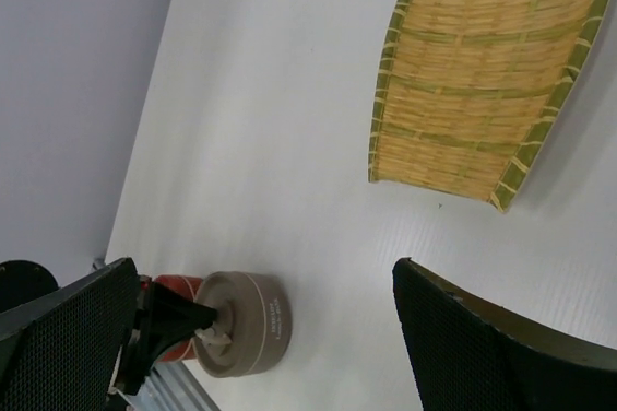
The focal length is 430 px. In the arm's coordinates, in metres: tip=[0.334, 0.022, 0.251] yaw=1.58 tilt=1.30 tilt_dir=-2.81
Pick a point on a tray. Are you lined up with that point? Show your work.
Tray: pixel (490, 72)
Spot straight below the gripper: (518, 298)
Offset right in the image ≈ 0.010 m (measured parallel to the ground, though from here the point appears left of the landing spot)
Offset up in the image ≈ 0.173 m
Image right, in the arm's axes = (cos(yaw), sin(yaw)) = (cos(1.58), sin(1.58)) = (-0.009, 1.000)
Image up, in the arm's axes = (-sin(yaw), cos(yaw)) = (-1.000, -0.009)
Move = offset right * image right + offset up * image up = 0.010 * (-0.009, 1.000) + 0.173 * (-1.000, -0.009) = (-0.173, 0.008) m
New position = tip + move = (0.334, 0.022) + (-0.173, 0.008) = (0.161, 0.030) m
Length of the move = sqrt((-0.173)^2 + 0.008^2) = 0.173 m
Lined up (within 0.02 m)? 0.173 >= 0.02, so no
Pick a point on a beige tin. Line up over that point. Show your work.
Beige tin: pixel (245, 324)
Spot straight below the gripper: (518, 298)
Offset right in the image ≈ -0.252 m
Offset up in the image ≈ -0.016 m
Image right, in the arm's axes = (cos(yaw), sin(yaw)) = (cos(1.58), sin(1.58)) = (-0.009, 1.000)
Image up, in the arm's axes = (-sin(yaw), cos(yaw)) = (-1.000, -0.009)
Move = offset right * image right + offset up * image up = -0.252 * (-0.009, 1.000) + (-0.016) * (-1.000, -0.009) = (0.018, -0.252) m
New position = tip + move = (0.334, 0.022) + (0.018, -0.252) = (0.352, -0.230) m
Length of the move = sqrt(0.018^2 + (-0.252)^2) = 0.253 m
Lined up to begin with (within 0.02 m)? 0.253 >= 0.02, so no
